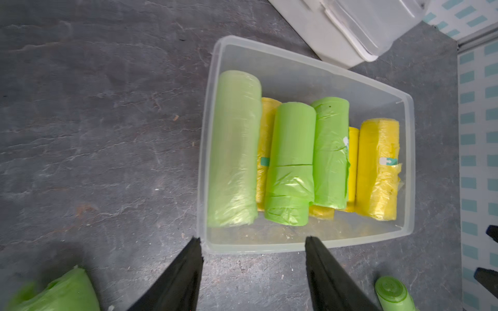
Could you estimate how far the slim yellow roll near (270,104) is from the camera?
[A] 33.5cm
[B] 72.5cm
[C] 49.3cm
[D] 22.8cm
D

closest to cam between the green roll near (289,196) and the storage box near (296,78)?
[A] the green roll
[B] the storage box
A

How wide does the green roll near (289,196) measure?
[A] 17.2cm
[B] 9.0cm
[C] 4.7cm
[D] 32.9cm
C

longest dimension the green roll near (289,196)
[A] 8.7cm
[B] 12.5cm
B

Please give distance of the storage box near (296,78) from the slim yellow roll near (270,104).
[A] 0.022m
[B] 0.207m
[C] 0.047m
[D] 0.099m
C

